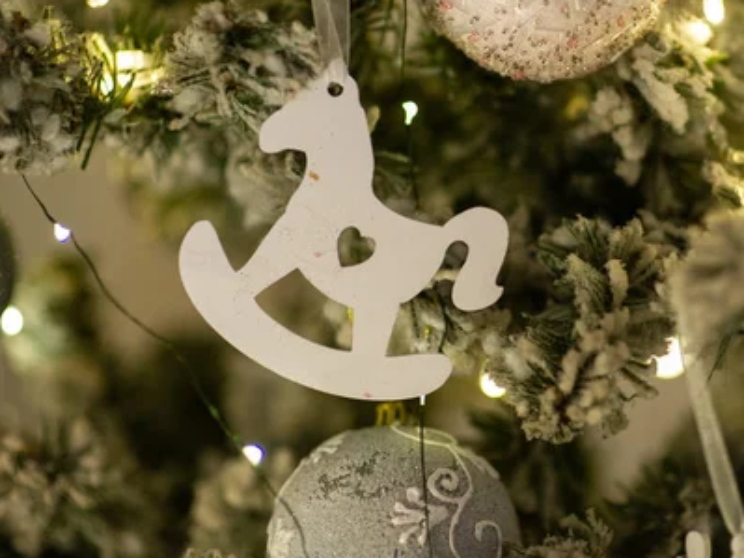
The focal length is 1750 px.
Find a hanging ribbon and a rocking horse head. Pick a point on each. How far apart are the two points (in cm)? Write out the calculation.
Hanging ribbon: pixel (715, 445), depth ≈ 53.2 cm
Rocking horse head: pixel (323, 124), depth ≈ 54.1 cm
Offset across the image ≈ 15.5 cm
Depth offset = 54.1 - 53.2 = 0.9 cm
Distance = √(offset across the image² + depth offset²) = √(15.5² + 0.9²) = 15.5 cm
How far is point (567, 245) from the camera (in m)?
0.565
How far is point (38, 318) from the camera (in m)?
0.688
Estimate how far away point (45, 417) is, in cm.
67.7
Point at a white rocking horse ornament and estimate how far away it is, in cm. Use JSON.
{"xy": [321, 262], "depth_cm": 54.2}
